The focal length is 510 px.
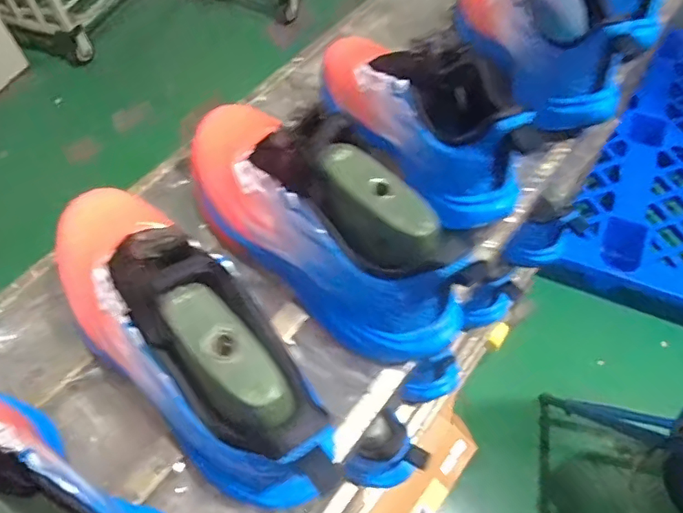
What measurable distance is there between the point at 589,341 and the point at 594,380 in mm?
126

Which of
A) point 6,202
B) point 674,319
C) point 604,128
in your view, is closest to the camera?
point 604,128

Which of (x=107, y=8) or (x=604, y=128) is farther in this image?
(x=107, y=8)

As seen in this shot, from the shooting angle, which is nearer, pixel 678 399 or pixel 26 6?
pixel 678 399

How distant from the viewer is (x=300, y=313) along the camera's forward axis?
1.306ft

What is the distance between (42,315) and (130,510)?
0.207 m

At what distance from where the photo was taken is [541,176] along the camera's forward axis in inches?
18.50

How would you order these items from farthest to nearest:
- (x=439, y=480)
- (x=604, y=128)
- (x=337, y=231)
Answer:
(x=439, y=480) → (x=604, y=128) → (x=337, y=231)

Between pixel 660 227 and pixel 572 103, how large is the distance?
1.261m

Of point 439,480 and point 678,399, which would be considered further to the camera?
point 678,399

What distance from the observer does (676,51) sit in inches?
69.95

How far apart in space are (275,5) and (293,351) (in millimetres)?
2144

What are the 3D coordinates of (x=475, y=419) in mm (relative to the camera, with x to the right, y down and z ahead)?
(335, 407, 1287)

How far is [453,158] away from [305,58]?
0.270 metres

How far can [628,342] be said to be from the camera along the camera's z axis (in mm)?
1487

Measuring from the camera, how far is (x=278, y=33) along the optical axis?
228.7 centimetres

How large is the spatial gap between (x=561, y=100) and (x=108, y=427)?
464mm

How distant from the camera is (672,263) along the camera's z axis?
1.401m

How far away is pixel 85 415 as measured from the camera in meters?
0.384

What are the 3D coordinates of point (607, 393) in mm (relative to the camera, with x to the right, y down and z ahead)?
(809, 418, 1582)

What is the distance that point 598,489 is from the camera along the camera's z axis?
1.200 meters

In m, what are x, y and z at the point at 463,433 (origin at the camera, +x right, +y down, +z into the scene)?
(0.254, 0.369, 1.073)

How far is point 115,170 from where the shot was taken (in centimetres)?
205.1
